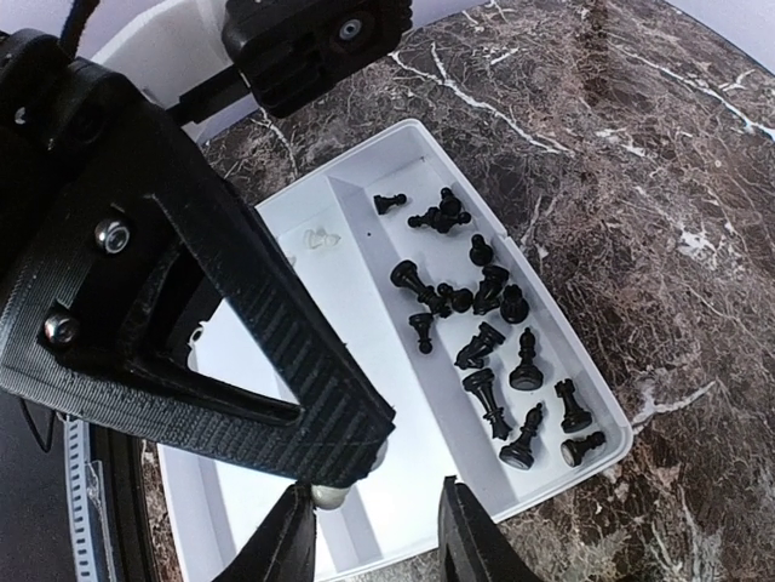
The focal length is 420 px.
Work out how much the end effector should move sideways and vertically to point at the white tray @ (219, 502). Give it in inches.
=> 4.4 in to the left and 6.2 in down
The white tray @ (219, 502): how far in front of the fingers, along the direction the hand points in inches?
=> Roughly 4.0 in
